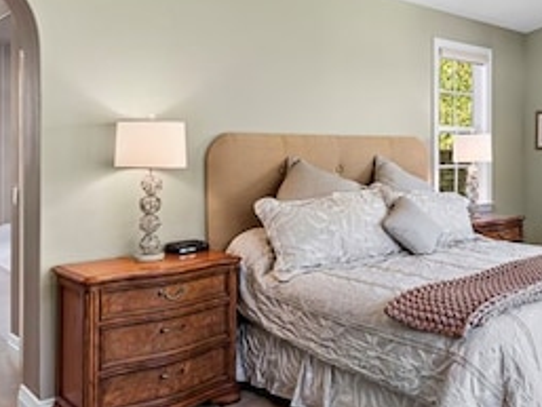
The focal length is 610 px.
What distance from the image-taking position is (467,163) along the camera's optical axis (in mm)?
5123

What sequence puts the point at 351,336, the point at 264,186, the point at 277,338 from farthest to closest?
the point at 264,186, the point at 277,338, the point at 351,336

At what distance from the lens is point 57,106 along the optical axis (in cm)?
337

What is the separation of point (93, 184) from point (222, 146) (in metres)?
0.73

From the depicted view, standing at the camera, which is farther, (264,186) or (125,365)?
(264,186)

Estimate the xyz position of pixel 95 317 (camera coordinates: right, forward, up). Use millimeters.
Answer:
(-723, 3044, -492)

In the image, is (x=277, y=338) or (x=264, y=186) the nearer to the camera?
(x=277, y=338)

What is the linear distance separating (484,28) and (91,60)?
3.53 m

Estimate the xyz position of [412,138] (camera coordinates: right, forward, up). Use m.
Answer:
(1.15, 4.82, 0.53)

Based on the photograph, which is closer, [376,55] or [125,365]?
[125,365]

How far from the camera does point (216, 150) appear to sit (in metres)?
3.83

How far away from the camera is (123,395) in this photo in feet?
10.3

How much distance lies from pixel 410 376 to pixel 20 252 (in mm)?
2582

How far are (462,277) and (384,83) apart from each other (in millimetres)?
2224

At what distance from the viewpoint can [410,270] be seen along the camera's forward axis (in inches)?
125

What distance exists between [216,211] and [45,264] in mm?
911

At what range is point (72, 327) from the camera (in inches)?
128

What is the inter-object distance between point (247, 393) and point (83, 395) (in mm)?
874

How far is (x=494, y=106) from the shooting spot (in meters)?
5.45

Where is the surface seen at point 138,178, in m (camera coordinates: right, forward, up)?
(-0.68, 3.63, 0.15)

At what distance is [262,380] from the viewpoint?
3508 mm

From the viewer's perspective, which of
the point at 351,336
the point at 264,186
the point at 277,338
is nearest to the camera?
the point at 351,336

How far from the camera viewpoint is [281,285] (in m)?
3.24
